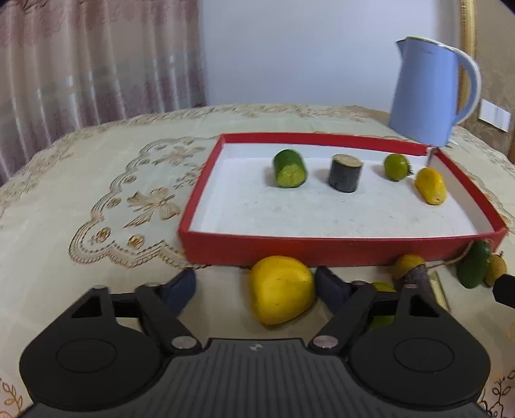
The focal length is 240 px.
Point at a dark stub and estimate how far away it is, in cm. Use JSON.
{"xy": [344, 174], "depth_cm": 22.9}
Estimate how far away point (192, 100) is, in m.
1.207
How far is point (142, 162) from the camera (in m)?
0.320
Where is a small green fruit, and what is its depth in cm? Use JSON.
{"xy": [396, 167], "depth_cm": 25.1}
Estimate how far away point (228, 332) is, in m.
0.131
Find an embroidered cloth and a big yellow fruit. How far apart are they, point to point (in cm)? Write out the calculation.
Embroidered cloth: at (97, 193), depth ≈ 26.0 cm
Big yellow fruit: at (282, 289), depth ≈ 13.3 cm
Difference across the image ≈ 22.9 cm
Depth difference = 26.0 - 13.3 = 12.7 cm
Distance = sqrt(difference across the image^2 + depth difference^2) = sqrt(22.9^2 + 12.7^2) = 26.2 cm
